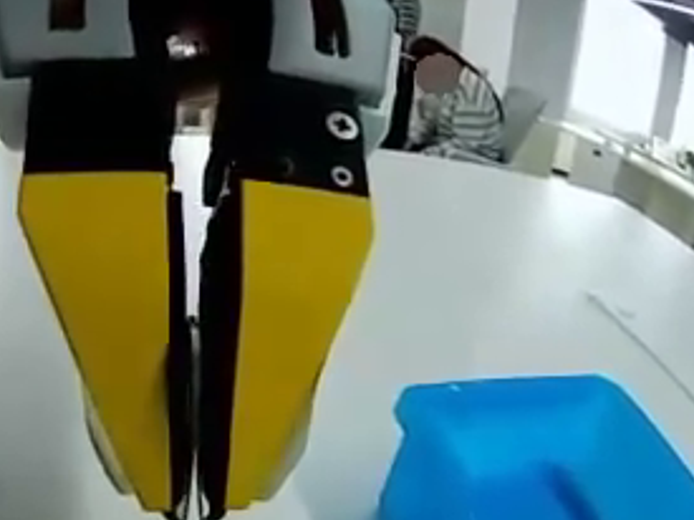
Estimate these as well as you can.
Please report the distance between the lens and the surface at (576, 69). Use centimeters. I'd say 446.2 cm.
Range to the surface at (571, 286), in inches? 18.8 in.
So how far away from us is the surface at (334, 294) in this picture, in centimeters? Depth: 7.5 cm.
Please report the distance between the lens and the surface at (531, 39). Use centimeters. 386.7 cm from the camera.
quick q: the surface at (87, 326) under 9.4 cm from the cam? Yep.
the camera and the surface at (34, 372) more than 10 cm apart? Yep.
